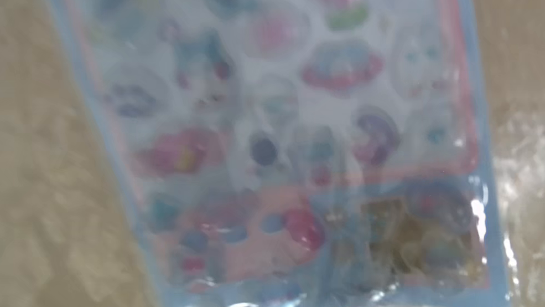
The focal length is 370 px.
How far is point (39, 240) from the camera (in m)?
0.11
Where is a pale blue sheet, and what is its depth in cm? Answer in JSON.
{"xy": [261, 62], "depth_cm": 9.3}
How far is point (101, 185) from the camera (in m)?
0.11
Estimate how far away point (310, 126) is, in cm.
9.7
